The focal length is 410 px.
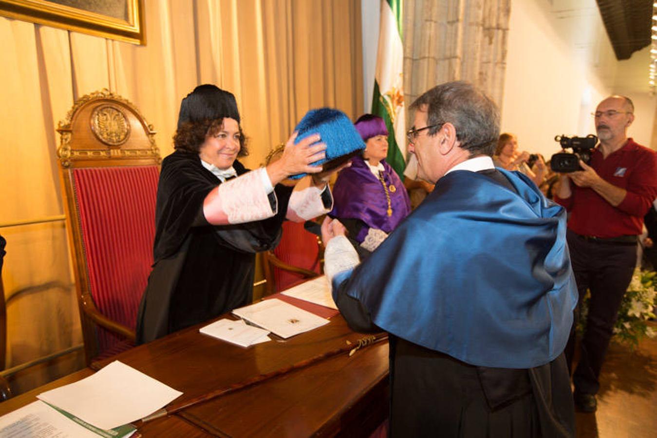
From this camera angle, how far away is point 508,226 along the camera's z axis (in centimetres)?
94

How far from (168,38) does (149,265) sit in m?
1.50

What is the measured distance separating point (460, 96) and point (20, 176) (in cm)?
215

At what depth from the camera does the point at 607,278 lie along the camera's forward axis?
2.58 meters

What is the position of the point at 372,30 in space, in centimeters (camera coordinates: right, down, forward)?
(45, -194, 425)

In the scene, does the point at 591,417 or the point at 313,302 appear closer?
the point at 313,302

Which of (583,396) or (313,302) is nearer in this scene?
(313,302)

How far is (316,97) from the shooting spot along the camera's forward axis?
3783 millimetres

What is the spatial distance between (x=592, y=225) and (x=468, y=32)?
3104 mm

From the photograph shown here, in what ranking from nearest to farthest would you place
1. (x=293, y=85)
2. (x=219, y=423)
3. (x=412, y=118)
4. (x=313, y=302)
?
(x=219, y=423) < (x=412, y=118) < (x=313, y=302) < (x=293, y=85)

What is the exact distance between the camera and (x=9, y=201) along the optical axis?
6.78ft

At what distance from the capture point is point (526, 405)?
3.56 ft

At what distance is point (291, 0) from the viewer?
348cm

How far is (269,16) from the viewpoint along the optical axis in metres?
3.28

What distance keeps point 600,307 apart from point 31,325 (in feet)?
11.1

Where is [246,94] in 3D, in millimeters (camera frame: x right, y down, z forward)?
(-634, -965, 3197)

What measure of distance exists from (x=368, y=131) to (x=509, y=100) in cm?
382

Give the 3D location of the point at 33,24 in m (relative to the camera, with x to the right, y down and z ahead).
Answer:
(-1.47, -0.97, 2.06)

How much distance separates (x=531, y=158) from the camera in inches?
151

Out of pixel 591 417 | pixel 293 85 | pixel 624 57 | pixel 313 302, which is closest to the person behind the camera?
pixel 313 302

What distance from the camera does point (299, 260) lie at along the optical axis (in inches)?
115

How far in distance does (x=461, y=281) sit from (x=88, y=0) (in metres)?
2.43

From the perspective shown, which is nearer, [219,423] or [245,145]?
[219,423]
